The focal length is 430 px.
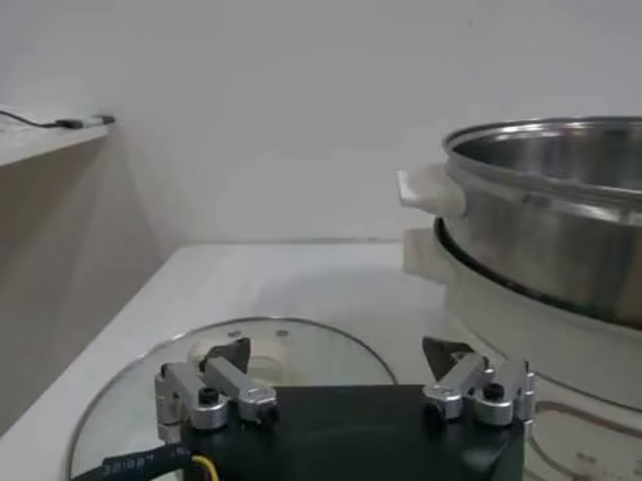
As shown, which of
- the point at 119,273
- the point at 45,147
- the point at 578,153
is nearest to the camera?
the point at 578,153

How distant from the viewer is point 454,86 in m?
0.630

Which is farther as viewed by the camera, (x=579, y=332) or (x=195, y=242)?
(x=195, y=242)

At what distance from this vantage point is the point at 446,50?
0.613 meters

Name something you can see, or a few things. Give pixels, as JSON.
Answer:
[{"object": "glass lid", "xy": [130, 407]}]

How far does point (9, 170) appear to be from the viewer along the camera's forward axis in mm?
746

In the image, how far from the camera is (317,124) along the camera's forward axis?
67.2 cm

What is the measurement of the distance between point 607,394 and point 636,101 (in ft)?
1.758

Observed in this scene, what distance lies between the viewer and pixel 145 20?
2.080ft

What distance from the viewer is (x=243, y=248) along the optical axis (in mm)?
740

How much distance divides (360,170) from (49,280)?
0.645 metres

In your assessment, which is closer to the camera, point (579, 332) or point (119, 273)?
point (579, 332)

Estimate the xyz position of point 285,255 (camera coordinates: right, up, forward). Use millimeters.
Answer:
(-58, -25, 700)

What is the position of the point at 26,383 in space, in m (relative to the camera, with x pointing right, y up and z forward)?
(-0.672, -0.327, 0.956)

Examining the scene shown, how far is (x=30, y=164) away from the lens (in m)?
0.739

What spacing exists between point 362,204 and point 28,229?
2.050 feet

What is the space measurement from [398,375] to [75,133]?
549 millimetres

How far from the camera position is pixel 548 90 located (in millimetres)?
620
